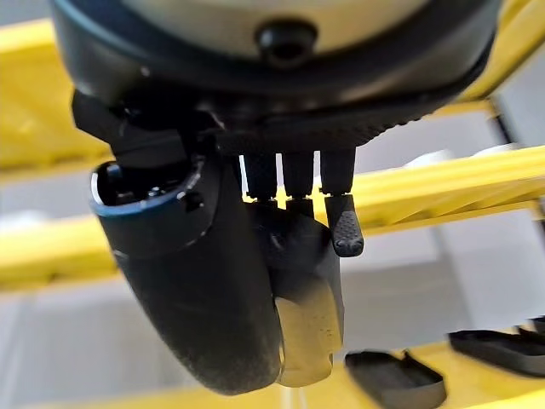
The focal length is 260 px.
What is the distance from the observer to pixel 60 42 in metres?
0.049

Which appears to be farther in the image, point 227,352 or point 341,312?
point 341,312

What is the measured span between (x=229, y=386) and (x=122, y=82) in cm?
9.4

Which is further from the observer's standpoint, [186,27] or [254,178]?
[254,178]

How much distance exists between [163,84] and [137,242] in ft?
0.112

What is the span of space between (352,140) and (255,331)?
0.066 metres

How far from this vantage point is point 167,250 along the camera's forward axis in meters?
0.061

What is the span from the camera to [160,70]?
0.046 meters

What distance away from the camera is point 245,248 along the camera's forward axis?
7.2cm

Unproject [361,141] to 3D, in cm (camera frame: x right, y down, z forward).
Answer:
(2.8, -2.2, 8.0)

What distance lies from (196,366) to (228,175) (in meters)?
0.061

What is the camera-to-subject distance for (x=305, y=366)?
0.423 ft

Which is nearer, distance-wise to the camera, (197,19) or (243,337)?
(197,19)

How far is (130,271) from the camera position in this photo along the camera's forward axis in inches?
2.51

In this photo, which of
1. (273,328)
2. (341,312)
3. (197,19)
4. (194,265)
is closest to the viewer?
(197,19)

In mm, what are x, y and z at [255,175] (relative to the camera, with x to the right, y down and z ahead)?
(-8, -18, 135)

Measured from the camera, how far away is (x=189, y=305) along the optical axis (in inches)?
2.76

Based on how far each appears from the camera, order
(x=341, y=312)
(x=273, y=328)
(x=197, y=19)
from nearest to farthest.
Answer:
(x=197, y=19)
(x=273, y=328)
(x=341, y=312)

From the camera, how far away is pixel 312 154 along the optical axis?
13.9cm

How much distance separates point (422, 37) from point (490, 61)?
68.5 cm

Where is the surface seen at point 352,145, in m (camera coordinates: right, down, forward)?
(0.027, -0.021, 0.085)

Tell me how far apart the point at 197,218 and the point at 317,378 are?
128 millimetres

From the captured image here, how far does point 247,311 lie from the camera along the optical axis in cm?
7.7
